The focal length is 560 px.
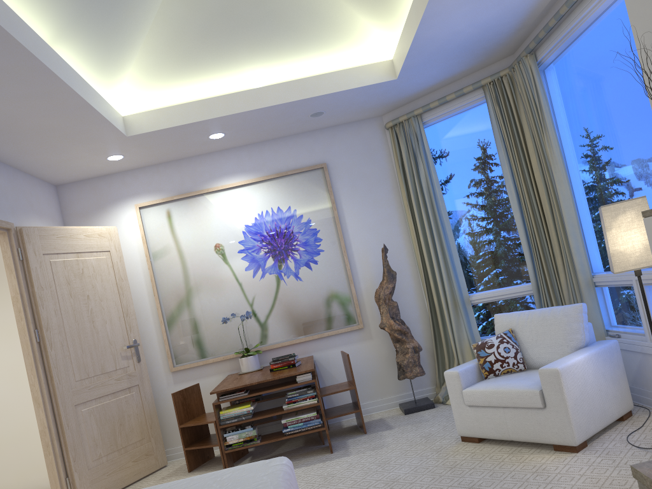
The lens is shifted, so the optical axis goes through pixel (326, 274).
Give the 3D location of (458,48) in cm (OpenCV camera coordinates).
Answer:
(89, -152, 379)

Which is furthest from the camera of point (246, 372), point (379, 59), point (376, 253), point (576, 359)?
point (376, 253)

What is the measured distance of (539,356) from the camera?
3.43 metres

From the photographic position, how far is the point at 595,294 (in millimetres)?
3738

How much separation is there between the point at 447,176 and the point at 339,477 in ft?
8.50

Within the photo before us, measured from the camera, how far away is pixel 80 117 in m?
3.51

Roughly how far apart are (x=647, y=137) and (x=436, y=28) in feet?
4.42

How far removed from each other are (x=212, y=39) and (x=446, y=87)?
187 centimetres

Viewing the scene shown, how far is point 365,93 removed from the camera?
4275mm

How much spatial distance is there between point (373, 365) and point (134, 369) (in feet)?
6.49

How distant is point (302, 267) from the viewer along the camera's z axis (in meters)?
4.86

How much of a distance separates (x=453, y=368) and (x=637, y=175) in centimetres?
153

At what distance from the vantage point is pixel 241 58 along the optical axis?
3987mm

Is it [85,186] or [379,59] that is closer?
[379,59]

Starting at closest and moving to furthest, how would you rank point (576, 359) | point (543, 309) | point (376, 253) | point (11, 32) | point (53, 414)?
point (11, 32) < point (576, 359) < point (543, 309) < point (53, 414) < point (376, 253)

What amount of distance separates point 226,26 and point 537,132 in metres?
2.25

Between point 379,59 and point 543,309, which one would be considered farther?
point 379,59

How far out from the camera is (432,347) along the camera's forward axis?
192 inches

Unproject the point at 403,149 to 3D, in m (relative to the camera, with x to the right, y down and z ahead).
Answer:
(0.65, -1.06, 4.76)

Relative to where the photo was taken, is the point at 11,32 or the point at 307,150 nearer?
the point at 11,32

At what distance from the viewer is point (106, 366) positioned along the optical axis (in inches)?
170

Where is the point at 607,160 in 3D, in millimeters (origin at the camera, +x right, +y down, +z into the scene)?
(1698, -687, 3399)

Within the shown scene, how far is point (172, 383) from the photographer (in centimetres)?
480
